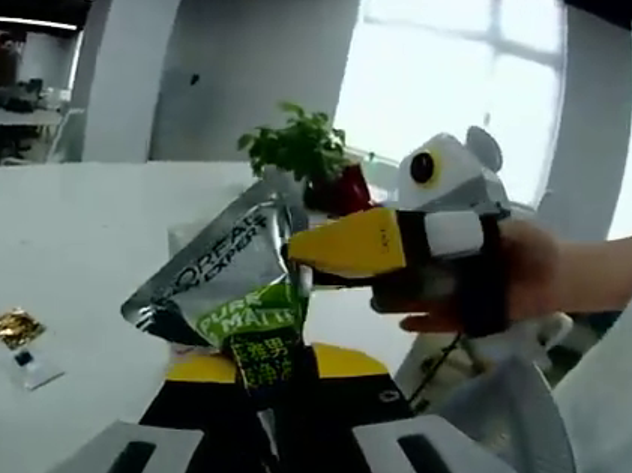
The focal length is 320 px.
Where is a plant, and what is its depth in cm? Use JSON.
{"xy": [305, 147], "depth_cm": 102.3}
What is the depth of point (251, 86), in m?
2.990
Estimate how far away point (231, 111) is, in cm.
315.4
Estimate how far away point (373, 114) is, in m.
2.434
